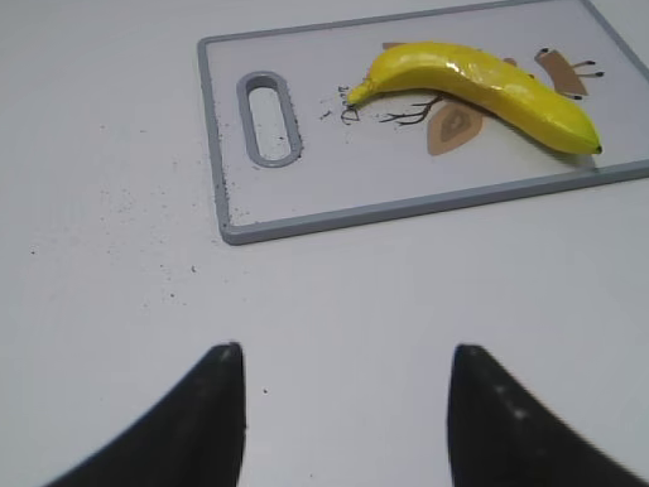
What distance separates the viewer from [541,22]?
0.548m

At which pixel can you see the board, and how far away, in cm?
[434, 199], 42.5 cm

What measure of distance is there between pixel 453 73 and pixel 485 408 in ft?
1.322

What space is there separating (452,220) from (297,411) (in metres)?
0.168

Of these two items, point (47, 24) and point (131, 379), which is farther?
point (47, 24)

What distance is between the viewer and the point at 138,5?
23.46 inches

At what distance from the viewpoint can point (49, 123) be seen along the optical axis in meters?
0.499

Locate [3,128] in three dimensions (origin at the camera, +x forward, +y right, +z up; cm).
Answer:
(49.8, -25.5, 9.2)

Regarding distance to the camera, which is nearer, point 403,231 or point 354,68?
point 403,231

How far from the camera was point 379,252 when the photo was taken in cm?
40.8

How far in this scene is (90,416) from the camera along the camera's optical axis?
35.0 cm

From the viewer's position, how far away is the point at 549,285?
38.8 centimetres

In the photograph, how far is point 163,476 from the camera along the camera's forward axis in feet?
0.249

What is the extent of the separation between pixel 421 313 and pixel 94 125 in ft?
0.989

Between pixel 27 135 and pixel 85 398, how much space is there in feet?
0.783

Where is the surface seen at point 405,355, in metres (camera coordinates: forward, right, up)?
(0.363, 0.048, -0.065)

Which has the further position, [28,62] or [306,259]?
[28,62]

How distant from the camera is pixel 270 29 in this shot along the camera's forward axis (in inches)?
21.90
